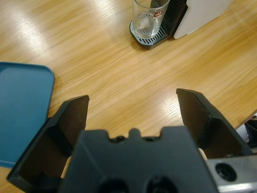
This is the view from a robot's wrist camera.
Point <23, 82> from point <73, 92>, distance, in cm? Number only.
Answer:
12.3
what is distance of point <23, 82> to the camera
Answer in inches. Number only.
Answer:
11.3
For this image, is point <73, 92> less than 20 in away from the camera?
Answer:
yes
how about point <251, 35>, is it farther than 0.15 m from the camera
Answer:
yes
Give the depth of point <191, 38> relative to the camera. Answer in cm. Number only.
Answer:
32.5
